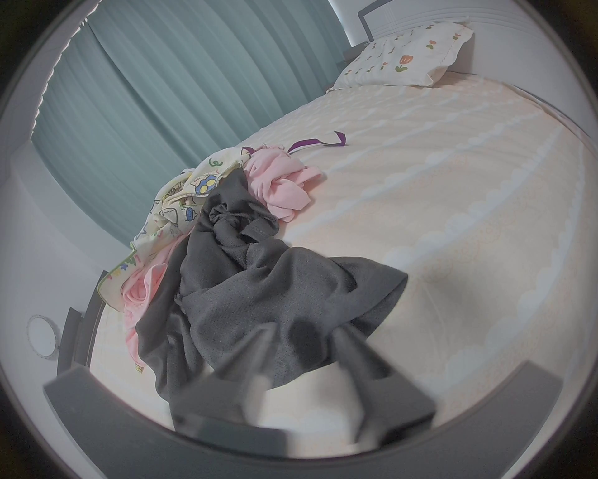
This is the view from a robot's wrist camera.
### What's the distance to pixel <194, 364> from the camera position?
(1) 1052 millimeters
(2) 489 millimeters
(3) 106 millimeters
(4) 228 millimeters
(3)

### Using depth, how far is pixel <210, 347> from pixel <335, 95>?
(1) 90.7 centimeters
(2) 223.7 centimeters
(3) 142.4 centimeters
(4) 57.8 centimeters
(1)

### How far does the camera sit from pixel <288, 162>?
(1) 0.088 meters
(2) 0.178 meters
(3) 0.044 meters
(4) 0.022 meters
(2)

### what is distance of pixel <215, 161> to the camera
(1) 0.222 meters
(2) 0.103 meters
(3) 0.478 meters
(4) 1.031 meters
(1)

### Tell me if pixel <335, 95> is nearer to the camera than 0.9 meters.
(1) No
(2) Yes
(2)

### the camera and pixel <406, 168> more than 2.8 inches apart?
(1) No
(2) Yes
(2)

